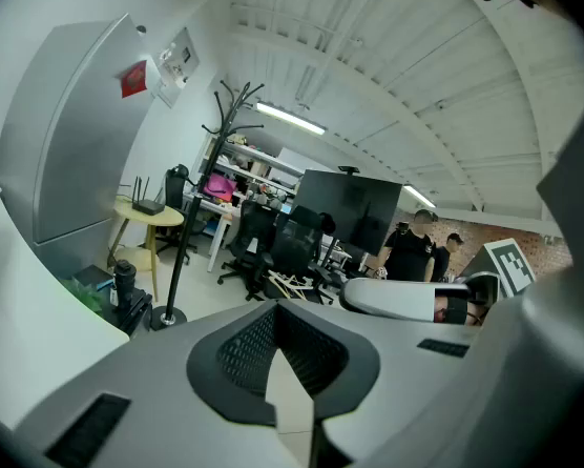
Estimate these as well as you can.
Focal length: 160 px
Q: is the point at (208, 206) more distant from the lens than the point at (382, 81)
(A) Yes
(B) No
A: (A)
Q: How much greater is the camera distance to the point at (273, 174) than to the point at (174, 144)?
(A) 32 ft
(B) 10 ft
(C) 18 ft
A: (B)
Q: 2 ft: is the point at (176, 109) farther than that from the camera?
(A) Yes
(B) No
A: (A)
Q: What is the depth value of the point at (164, 171)?
(A) 8 ft
(B) 2 ft
(C) 4 ft
A: (C)
Q: For this image, determine the depth of the point at (168, 144).
(A) 18 ft
(B) 4 ft
(C) 2 ft
(D) 8 ft
A: (B)
Q: Please estimate how far the point at (382, 81) lies from the point at (168, 144).
(A) 8 ft
(B) 4 ft
A: (A)
Q: In the actual world, the point at (273, 174) is how far from the point at (174, 144)?
(A) 3 ft
(B) 11 ft
(C) 19 ft
(D) 6 ft
A: (B)
